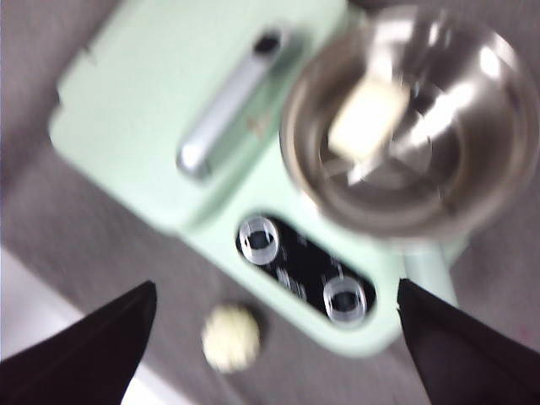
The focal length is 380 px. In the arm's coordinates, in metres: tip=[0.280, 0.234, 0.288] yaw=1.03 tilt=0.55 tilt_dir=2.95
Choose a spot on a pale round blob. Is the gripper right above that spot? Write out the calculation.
Pale round blob: at (231, 338)
Spot straight below the gripper: (324, 270)
Offset right in the image: about -0.088 m
Offset up in the image: about -0.065 m
Image right, in the arm's axes = (cos(yaw), sin(yaw)) = (cos(1.03), sin(1.03)) = (0.515, 0.857)
Image up, in the arm's axes = (-sin(yaw), cos(yaw)) = (-0.857, 0.515)
Move = offset right * image right + offset up * image up = -0.088 * (0.515, 0.857) + (-0.065) * (-0.857, 0.515) = (0.010, -0.109) m
Goal = tip + move = (0.280, 0.234) + (0.010, -0.109) = (0.290, 0.125) m
Distance to move = sqrt(0.010^2 + (-0.109)^2) = 0.109 m
Lined up (within 0.02 m)? 0.109 >= 0.02, so no
